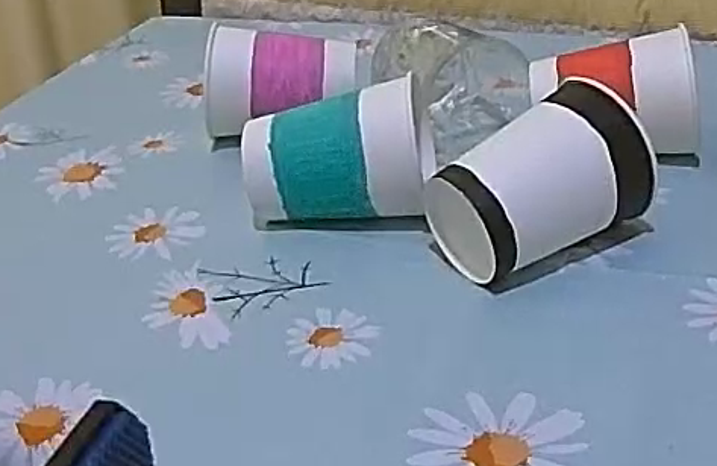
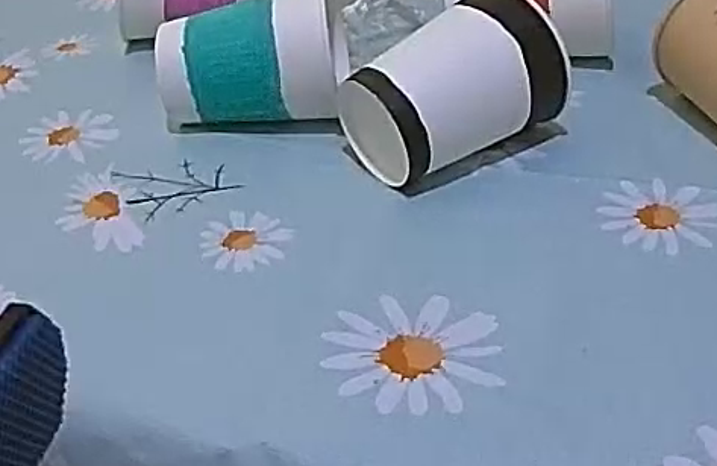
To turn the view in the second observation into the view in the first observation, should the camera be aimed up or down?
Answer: Up.
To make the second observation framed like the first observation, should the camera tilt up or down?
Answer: Up.
